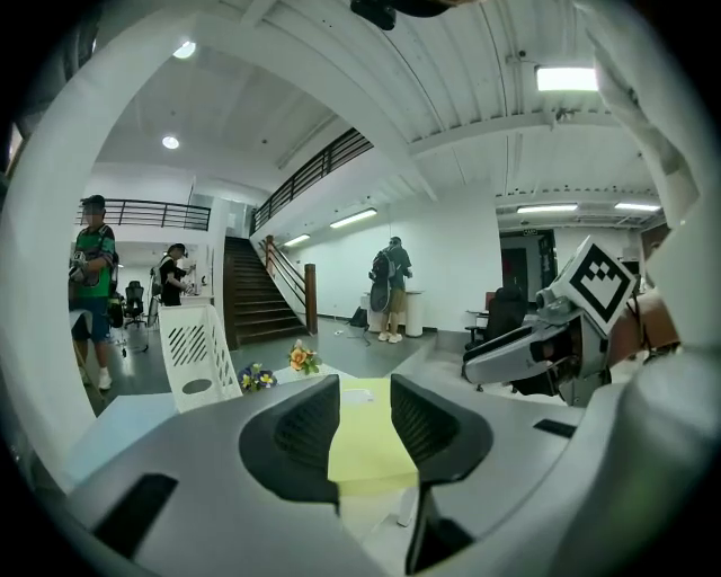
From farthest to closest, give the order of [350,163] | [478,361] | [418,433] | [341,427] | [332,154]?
[332,154], [350,163], [341,427], [478,361], [418,433]

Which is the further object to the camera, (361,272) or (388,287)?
(361,272)

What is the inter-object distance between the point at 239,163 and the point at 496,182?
7503 mm

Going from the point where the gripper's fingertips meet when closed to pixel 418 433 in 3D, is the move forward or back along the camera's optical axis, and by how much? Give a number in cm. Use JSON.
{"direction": "back", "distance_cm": 3.2}

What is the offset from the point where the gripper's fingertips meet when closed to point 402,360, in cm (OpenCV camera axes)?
(42.9, 73.3, 172.5)

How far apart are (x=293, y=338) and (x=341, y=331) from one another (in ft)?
2.935

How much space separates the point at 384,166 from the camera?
198.5cm

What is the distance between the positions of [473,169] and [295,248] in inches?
203.78

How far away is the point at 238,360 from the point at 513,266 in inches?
262.21

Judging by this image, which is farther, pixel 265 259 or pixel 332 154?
pixel 265 259

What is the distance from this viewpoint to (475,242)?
2.410m

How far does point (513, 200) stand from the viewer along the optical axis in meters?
2.496

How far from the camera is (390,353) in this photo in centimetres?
205.2

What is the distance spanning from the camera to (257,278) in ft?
11.745

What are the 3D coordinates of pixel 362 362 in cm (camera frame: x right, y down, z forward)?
(-2.3, 78.9, 179.9)

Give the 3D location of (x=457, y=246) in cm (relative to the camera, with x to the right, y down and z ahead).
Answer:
(155.8, -74.5, 258.8)

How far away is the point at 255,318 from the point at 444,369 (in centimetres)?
301.6

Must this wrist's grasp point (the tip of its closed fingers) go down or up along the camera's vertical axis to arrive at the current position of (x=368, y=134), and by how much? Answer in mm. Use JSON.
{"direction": "up", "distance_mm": 1644}

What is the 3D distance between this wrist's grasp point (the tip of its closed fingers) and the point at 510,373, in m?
0.126

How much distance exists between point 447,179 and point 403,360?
9.285 feet

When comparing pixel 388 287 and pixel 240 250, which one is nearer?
pixel 388 287

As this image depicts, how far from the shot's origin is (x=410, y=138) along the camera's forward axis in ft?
5.317

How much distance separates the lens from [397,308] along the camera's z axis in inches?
95.69

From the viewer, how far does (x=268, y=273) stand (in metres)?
3.997

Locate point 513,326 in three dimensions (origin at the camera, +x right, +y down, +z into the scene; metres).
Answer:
(1.690, 0.402, 1.558)

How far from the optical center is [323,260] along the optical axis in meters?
4.491

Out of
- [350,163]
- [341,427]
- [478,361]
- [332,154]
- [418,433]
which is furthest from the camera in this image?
[332,154]
